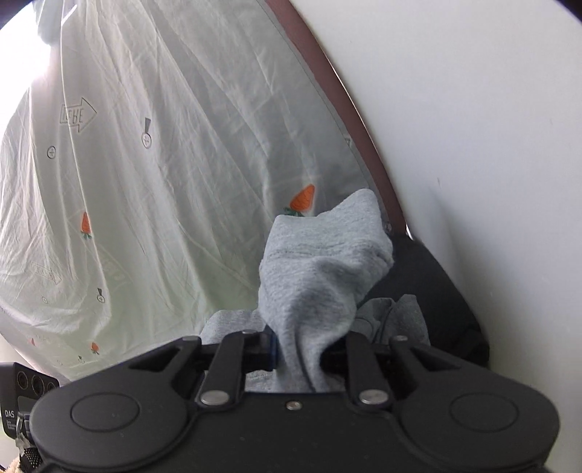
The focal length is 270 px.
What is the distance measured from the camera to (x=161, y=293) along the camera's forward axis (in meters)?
0.556

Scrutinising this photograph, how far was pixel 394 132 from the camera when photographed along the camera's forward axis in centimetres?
21.7

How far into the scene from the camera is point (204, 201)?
390 millimetres

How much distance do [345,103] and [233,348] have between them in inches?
13.14

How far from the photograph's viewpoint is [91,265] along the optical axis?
0.528 metres

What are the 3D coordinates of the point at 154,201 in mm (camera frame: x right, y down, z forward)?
(-249, -89, 420)

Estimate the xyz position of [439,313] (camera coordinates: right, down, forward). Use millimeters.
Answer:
(159, 69, 267)

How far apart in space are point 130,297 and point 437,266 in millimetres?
669

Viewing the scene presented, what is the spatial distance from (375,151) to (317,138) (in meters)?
0.090

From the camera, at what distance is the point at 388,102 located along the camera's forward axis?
0.180 m

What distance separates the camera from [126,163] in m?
0.386

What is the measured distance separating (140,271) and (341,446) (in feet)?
1.987

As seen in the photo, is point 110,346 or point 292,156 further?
point 110,346

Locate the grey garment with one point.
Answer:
(320, 269)

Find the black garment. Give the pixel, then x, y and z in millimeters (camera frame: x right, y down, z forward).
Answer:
(436,291), at (167, 47, 292)

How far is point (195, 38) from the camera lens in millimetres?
249

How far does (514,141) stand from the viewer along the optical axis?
65 mm

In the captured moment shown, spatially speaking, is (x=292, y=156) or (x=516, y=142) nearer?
(x=516, y=142)
